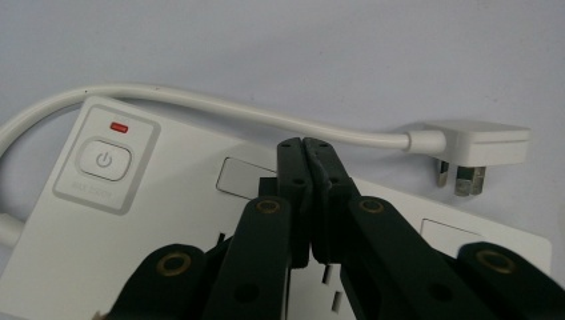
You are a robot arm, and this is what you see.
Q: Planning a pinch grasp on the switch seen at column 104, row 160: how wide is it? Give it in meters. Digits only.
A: 0.013
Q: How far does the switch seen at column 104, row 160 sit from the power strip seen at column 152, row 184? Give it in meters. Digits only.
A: 0.020
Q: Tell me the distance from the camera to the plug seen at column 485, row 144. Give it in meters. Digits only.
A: 0.125
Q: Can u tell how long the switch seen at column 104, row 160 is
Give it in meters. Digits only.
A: 0.018
